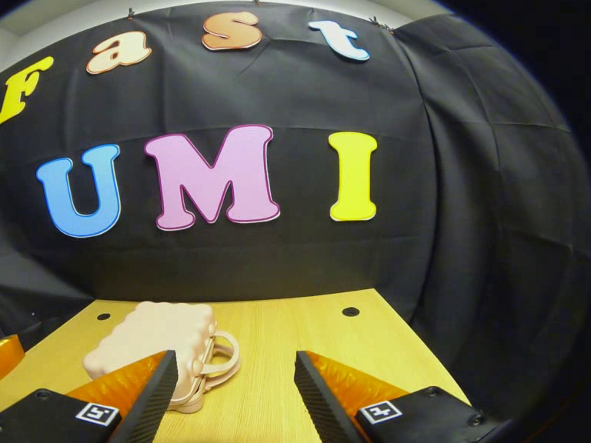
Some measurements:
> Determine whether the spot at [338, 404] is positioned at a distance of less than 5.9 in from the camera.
yes
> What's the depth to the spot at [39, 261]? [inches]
about 20.5 in
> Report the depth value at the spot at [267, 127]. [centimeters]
about 64.5 cm
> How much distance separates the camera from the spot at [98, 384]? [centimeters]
about 6.1 cm
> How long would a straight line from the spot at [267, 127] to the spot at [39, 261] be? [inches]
about 38.0 in
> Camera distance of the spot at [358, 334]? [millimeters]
about 609 mm
